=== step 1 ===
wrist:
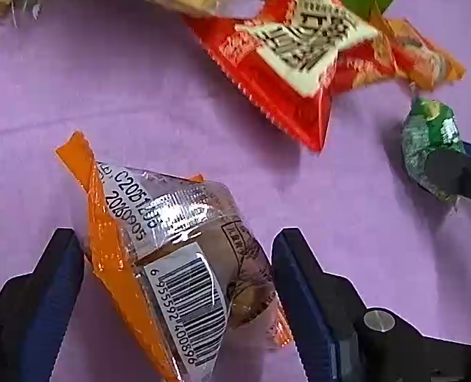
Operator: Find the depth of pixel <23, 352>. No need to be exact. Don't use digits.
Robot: Three inches.
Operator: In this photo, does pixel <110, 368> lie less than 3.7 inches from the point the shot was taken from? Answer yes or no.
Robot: No.
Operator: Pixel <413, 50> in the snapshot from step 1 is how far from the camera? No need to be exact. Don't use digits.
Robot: Ten inches.
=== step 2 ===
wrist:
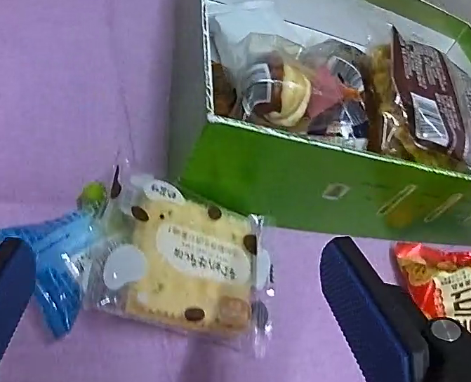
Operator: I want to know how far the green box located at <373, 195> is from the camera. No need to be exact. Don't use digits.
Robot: Eight inches.
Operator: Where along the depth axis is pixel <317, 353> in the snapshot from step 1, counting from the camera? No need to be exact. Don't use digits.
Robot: Three inches.
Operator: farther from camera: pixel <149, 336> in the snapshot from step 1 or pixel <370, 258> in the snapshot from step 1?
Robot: Pixel <370, 258> in the snapshot from step 1.
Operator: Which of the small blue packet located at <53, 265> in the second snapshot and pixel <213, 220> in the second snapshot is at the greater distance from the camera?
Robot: Pixel <213, 220> in the second snapshot.
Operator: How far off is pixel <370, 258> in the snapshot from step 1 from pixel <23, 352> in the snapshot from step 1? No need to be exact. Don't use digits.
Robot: Six inches.
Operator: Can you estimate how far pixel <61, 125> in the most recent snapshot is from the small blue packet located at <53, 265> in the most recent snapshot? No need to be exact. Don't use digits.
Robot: Four inches.
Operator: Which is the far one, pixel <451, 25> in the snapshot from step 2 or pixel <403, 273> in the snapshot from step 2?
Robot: Pixel <451, 25> in the snapshot from step 2.
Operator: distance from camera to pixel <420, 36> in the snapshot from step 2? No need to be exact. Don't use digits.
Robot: Fifteen inches.
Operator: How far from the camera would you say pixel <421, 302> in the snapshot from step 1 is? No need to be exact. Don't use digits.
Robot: Seven inches.
